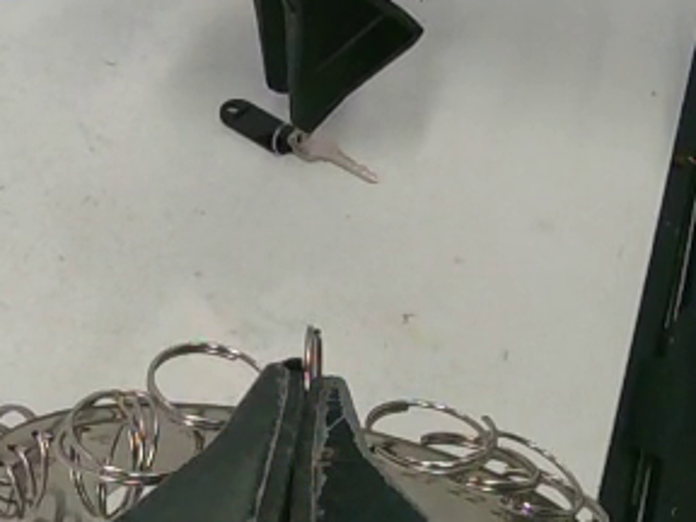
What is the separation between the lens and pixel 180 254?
0.458 meters

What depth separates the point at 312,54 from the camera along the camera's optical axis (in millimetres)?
450

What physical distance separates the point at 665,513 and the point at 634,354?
84 mm

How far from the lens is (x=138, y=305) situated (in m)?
0.437

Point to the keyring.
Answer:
(90, 455)

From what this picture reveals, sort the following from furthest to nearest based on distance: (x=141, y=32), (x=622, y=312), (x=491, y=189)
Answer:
1. (x=141, y=32)
2. (x=491, y=189)
3. (x=622, y=312)

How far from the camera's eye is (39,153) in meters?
0.483

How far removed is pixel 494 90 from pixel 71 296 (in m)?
0.273

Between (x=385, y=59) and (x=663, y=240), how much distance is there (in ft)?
0.594

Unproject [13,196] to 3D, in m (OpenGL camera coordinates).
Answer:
(-0.164, 0.031, -0.465)

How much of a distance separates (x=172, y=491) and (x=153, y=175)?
1.328 ft

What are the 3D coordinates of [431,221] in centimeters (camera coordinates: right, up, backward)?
(4.3, 2.0, -49.4)

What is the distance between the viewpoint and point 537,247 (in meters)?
0.493

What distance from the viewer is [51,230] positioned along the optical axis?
1.493 feet

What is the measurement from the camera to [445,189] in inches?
20.03

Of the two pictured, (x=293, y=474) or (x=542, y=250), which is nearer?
(x=293, y=474)

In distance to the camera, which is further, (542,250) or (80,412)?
(542,250)

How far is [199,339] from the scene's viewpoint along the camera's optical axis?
431mm
